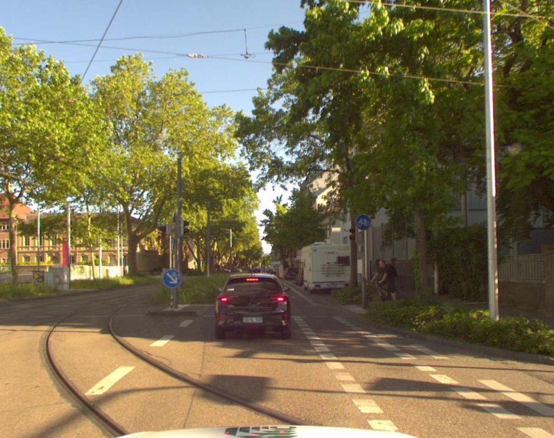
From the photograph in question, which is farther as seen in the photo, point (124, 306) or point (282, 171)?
point (282, 171)

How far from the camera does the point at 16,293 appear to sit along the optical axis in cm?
2195

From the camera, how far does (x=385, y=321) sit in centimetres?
1166

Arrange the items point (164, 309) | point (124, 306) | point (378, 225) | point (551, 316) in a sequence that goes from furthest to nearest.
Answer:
point (378, 225) > point (124, 306) > point (164, 309) > point (551, 316)

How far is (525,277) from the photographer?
14.6 meters

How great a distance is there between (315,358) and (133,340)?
4180mm

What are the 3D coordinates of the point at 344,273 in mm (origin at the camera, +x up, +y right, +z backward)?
(-2992, 3686, -24314)

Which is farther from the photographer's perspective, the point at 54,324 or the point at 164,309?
the point at 164,309

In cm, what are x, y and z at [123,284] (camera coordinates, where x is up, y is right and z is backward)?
(-531, -1266, -3511)

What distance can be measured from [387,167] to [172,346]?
24.9ft

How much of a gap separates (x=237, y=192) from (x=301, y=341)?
123ft

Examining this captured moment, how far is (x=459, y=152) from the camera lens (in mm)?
13972

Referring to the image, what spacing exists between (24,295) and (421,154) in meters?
21.2

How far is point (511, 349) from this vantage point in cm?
799

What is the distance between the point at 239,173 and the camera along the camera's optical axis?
4749 cm

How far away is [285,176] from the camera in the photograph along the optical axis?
77.8ft

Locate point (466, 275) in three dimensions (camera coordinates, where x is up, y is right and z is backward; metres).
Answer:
(-2.26, 7.50, -17.81)

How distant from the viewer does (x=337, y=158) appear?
41.6 feet

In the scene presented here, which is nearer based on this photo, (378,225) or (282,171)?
(282,171)

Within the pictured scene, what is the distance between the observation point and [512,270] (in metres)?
15.4

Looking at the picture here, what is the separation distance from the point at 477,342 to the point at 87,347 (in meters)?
7.63

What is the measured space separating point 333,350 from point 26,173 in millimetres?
25332

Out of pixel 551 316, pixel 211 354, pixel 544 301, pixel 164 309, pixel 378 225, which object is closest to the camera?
pixel 211 354
